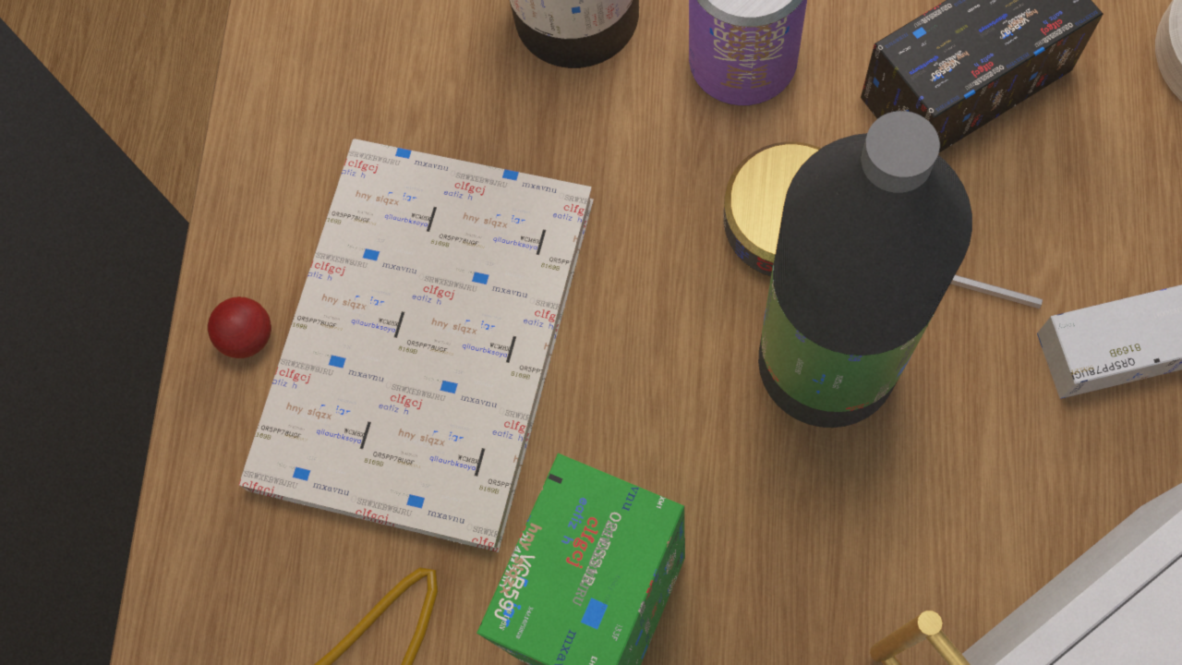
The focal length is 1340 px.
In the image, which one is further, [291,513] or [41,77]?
[41,77]

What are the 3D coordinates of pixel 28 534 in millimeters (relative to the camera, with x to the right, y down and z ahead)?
(-525, 188, 1249)

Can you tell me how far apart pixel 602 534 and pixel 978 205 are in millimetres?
380

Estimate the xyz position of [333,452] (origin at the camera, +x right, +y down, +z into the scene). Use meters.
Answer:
(-0.160, 0.074, 0.830)

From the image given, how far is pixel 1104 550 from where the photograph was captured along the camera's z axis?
2.324 feet

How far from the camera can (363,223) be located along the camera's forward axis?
87.7 cm

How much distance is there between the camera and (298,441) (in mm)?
834

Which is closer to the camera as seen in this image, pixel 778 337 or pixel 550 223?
pixel 778 337

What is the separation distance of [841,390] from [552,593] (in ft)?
0.703

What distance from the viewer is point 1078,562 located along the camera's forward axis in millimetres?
763

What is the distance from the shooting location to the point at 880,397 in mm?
795

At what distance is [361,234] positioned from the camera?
34.43 inches

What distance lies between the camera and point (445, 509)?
81.4 cm

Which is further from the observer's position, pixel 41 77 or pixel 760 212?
pixel 41 77

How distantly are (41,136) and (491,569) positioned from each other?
2.265 ft

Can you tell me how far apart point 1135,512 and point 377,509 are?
0.455 m

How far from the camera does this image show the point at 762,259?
842 millimetres
